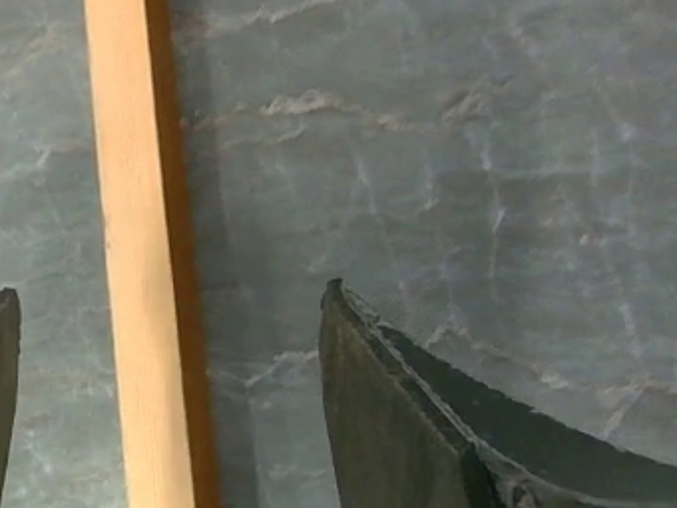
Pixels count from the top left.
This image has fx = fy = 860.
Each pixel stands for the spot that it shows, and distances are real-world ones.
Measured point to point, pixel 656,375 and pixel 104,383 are 120 mm apart.
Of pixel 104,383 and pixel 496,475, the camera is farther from pixel 104,383.
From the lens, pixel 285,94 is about 206 mm away.
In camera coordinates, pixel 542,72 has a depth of 202 mm.
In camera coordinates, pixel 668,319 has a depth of 194 mm.
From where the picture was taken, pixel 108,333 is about 203 mm away.
